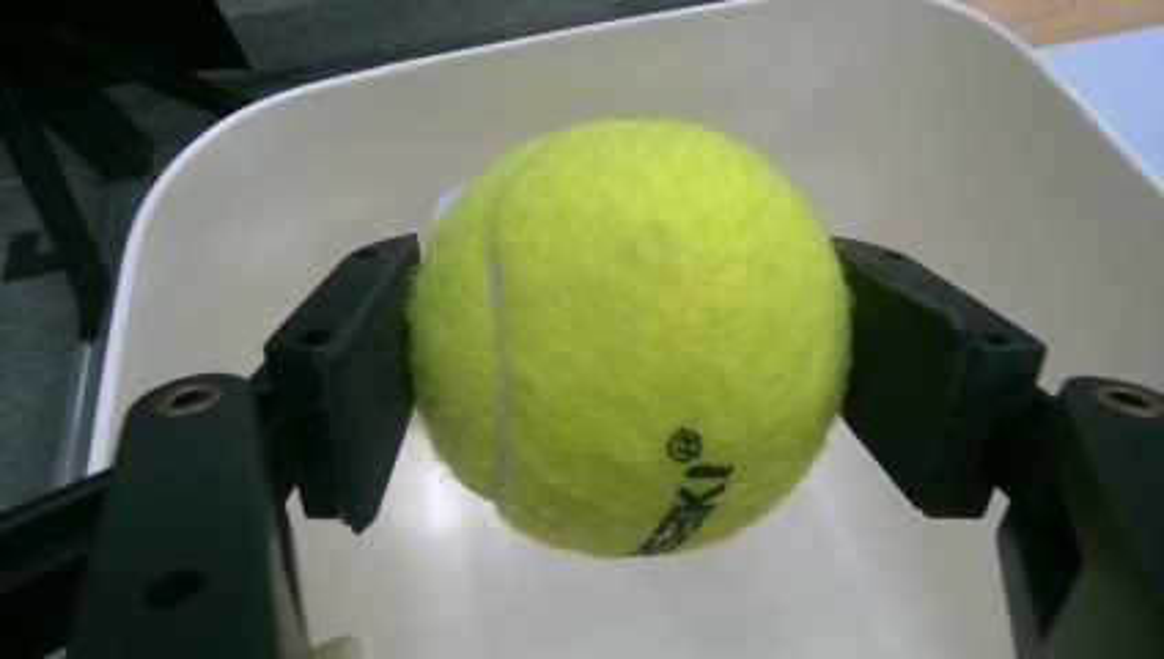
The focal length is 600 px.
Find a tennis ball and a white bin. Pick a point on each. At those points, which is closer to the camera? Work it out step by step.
Tennis ball: at (627, 336), depth ≈ 7.8 cm
White bin: at (964, 124), depth ≈ 13.3 cm
Comparison: 7.8 < 13.3
Closer: tennis ball
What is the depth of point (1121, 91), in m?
0.307
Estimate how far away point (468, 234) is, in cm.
8.7
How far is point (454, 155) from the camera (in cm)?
14.6
